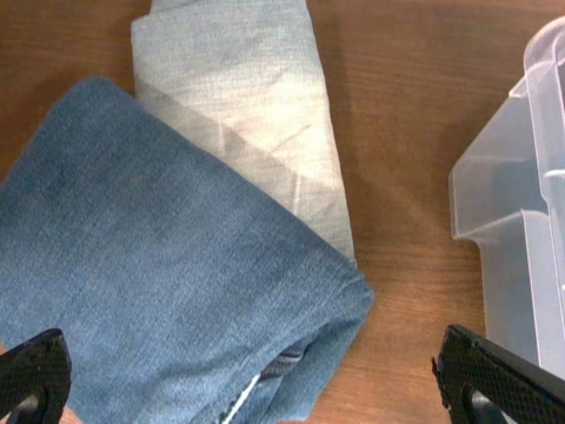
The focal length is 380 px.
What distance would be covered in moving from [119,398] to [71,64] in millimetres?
299

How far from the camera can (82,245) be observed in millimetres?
224

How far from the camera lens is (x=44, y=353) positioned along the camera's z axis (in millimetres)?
80

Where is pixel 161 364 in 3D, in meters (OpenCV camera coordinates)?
(-0.071, 0.089, 0.219)

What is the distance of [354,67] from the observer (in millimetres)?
351

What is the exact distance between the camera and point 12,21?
0.361 metres

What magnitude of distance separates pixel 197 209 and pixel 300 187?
8.3 cm

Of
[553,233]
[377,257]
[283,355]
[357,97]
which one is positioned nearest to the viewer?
[553,233]

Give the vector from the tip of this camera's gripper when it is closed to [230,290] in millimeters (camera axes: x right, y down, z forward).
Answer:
(-22, 9, 114)

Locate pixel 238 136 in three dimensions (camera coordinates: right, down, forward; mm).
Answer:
(-33, -56, 281)

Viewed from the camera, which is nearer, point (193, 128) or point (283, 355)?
point (283, 355)

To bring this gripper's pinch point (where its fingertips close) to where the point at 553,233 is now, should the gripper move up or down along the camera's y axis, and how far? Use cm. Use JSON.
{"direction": "up", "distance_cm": 2.5}

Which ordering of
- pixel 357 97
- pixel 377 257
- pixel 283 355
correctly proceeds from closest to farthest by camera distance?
pixel 283 355 < pixel 377 257 < pixel 357 97

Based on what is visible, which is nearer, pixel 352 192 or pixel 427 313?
pixel 427 313

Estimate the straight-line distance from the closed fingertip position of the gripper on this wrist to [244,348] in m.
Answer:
0.116

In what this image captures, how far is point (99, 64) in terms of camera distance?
348mm

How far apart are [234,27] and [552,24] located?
0.199 metres

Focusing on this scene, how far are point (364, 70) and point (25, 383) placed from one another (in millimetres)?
345

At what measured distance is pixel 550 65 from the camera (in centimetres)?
19.6

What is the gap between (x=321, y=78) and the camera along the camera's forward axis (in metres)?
0.304

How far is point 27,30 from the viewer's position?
35.8 cm

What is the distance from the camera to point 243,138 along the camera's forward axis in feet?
0.920

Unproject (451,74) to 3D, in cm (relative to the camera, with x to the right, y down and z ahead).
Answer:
(15.1, -12.3, 35.1)

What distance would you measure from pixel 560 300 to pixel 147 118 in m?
0.240

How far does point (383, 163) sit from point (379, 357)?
0.153 meters

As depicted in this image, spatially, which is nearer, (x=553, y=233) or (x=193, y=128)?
(x=553, y=233)

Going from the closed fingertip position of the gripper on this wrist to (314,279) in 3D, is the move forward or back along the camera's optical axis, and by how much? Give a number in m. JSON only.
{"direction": "forward", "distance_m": 0.108}
